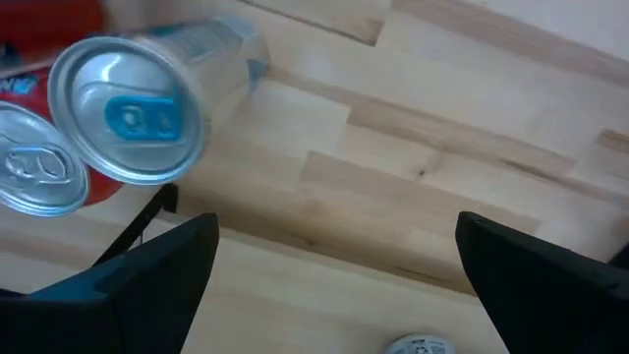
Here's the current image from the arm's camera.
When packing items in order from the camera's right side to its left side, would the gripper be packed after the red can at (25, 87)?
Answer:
no
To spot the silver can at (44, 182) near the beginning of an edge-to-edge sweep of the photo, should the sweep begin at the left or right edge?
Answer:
left
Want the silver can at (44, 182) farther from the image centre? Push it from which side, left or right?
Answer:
right
